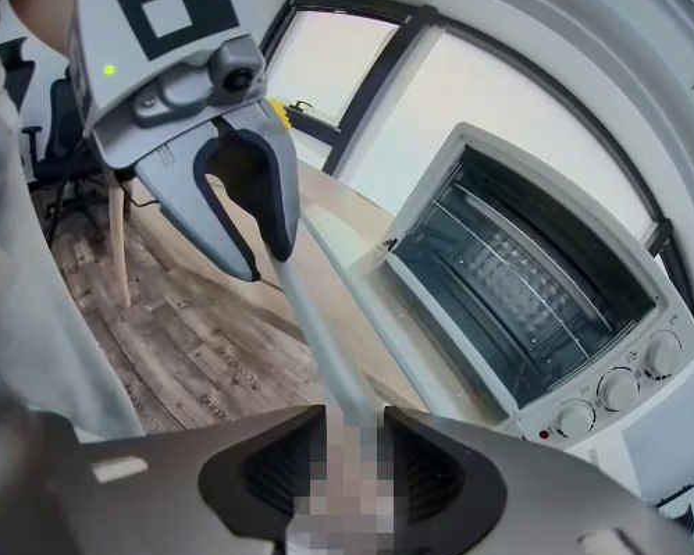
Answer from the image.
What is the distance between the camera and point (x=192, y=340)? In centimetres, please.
Approximately 75.5 cm.
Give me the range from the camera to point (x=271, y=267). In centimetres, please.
Approximately 23.7 cm.
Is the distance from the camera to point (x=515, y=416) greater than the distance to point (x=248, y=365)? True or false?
False.
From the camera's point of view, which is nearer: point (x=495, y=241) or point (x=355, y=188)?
Point (x=495, y=241).
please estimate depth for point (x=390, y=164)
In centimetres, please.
Approximately 103.7 cm.
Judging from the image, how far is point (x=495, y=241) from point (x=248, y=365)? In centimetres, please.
Approximately 96.6 cm.
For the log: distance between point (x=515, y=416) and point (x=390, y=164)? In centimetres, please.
Approximately 114.4 cm.
